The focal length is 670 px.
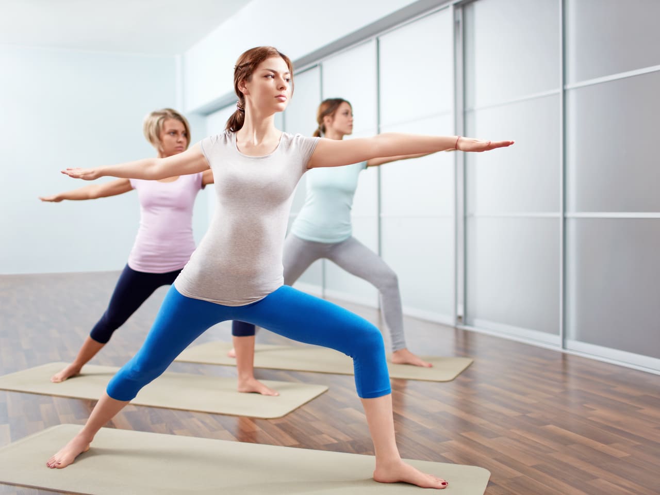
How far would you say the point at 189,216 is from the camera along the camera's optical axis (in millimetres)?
3120

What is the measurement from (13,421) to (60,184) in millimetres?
7611

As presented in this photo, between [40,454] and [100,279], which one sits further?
[100,279]

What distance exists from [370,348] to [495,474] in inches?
23.0

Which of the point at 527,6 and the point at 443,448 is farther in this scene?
the point at 527,6

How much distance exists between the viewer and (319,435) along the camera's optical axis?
94.8 inches

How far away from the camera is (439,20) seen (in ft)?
15.7

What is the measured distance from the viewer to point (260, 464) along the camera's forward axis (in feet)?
6.91

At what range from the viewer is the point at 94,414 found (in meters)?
2.09

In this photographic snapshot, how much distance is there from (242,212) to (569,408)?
1.66 meters

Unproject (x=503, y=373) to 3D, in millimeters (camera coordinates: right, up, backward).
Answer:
(859, -622, -3332)

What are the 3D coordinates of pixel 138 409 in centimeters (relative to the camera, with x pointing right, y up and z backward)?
(-78, -66, -275)

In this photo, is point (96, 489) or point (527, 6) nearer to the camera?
point (96, 489)

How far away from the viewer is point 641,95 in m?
3.35

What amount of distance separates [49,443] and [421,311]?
3.33m

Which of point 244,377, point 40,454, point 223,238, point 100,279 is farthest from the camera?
point 100,279

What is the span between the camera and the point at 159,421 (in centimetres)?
259

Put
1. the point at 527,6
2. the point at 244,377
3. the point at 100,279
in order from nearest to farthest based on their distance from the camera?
the point at 244,377 → the point at 527,6 → the point at 100,279

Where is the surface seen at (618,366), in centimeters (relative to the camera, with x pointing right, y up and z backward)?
(148, -61, -344)

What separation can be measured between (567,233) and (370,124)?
2.34m

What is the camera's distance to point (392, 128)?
213 inches

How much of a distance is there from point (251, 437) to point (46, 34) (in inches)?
315

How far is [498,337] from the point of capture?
4.27 meters
